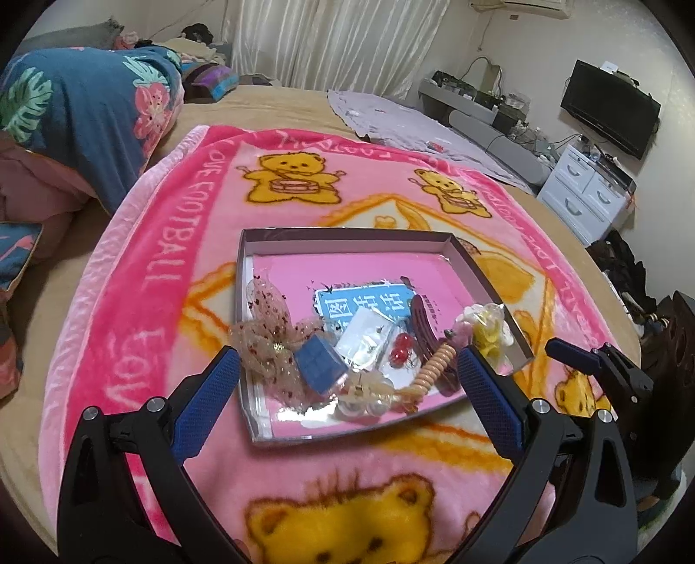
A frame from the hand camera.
[request] How far is the shallow tray at column 348, row 235 to the pink bear blanket at column 183, row 243? Reply in plain English.
[reply] I'd say 8.6 inches.
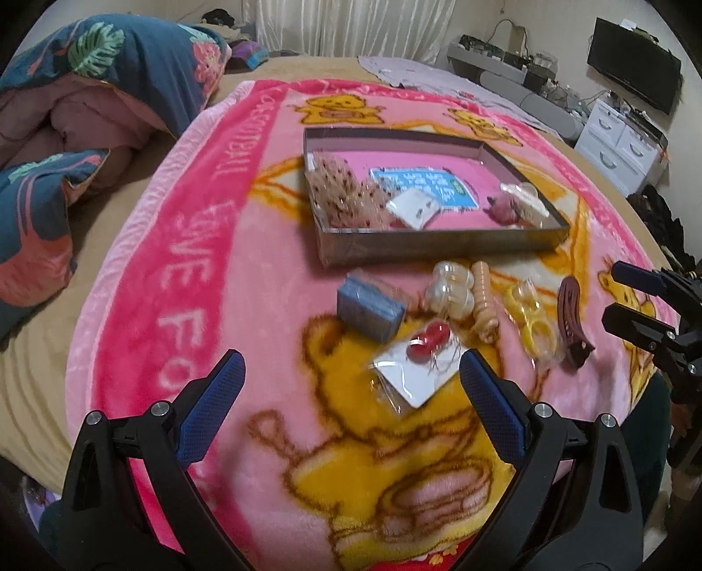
[request] How far is the pink bear blanket at column 245, row 246 to the spot at pixel column 511, row 471? Reply in plain English.
[reply] I'd say 11.2 inches.
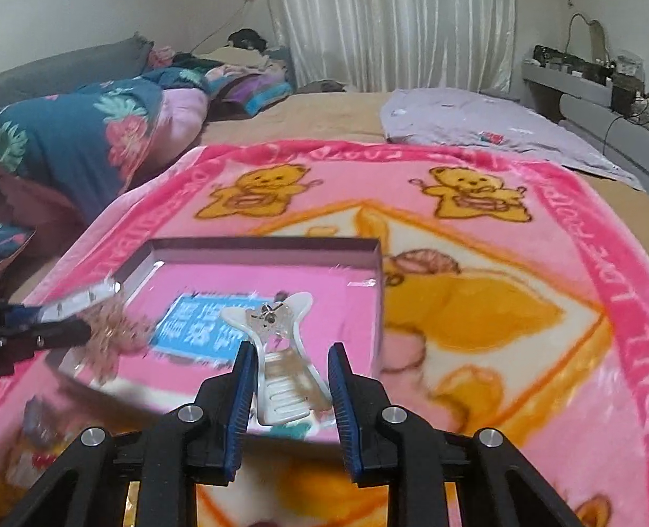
[request] How far is the spot at pixel column 52, row 164 to the box at column 263, row 242? Reply in plain English.
[reply] I'd say 16.8 inches.
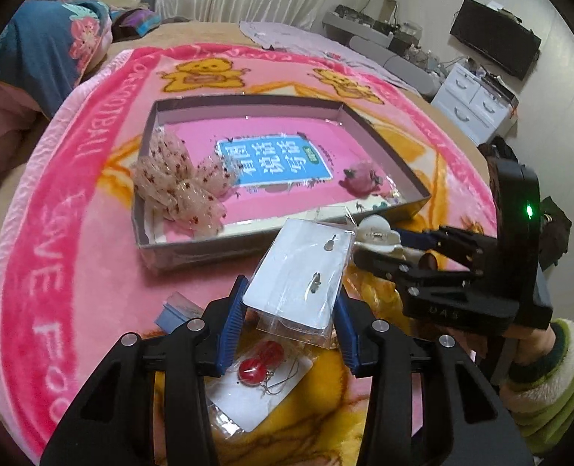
[request] How far is the blue title panel at column 272, row 164 to the clip at column 377, row 232? Reply in plain English.
[reply] I'd say 5.3 inches.
